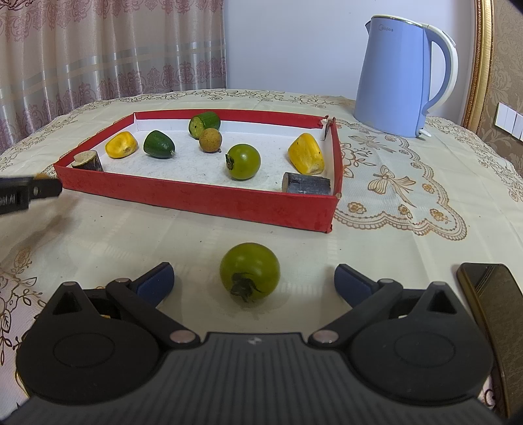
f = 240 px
### Sliding the blue electric kettle straight sideways in the image until it meets the longan, which direction would it travel: left or right?
Left.

### Turn the picture upside down. Is the blue electric kettle now to the left or right of the green tomato at (249, 271)?
Left.

### If this photo were turned upside down, which would then appear lower in it: the green tomato at (249, 271) or the longan?
The longan.

### For an observer way out past the green tomato at (249, 271) and the blue electric kettle, facing the camera, which would be the background object, the green tomato at (249, 271) or the blue electric kettle?
The green tomato.

### Starting at the camera, which would the arm touch after the shorter straight move, the longan or the green tomato at (249, 271)?
The green tomato.

